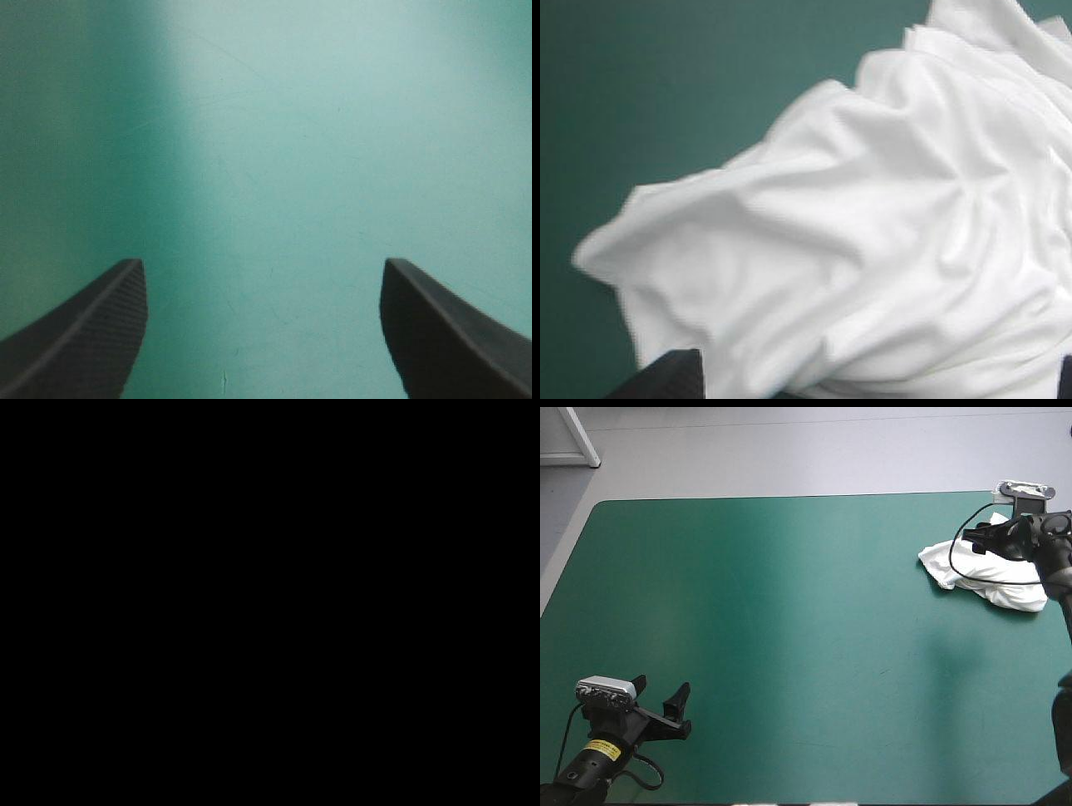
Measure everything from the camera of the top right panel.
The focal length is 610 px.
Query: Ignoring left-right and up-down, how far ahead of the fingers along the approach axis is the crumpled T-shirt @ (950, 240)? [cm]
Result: About 12.0 centimeters.
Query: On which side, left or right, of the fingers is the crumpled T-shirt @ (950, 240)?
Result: Right.
